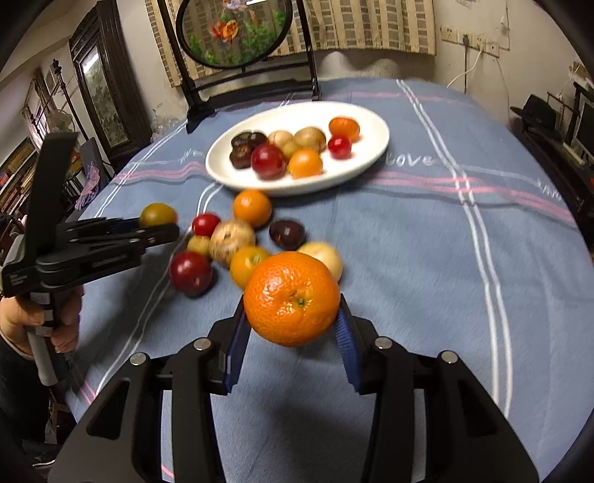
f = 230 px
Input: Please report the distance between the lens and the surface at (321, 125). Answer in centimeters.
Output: Its depth is about 34.1 centimeters.
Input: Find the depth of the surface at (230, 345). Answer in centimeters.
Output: 7.5 centimeters.
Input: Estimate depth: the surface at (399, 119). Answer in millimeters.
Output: 324 millimeters or so.
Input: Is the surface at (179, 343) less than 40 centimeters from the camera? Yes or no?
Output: Yes
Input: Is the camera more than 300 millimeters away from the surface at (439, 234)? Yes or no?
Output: No
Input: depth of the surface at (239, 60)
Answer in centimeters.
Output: 42.3 centimeters from the camera.
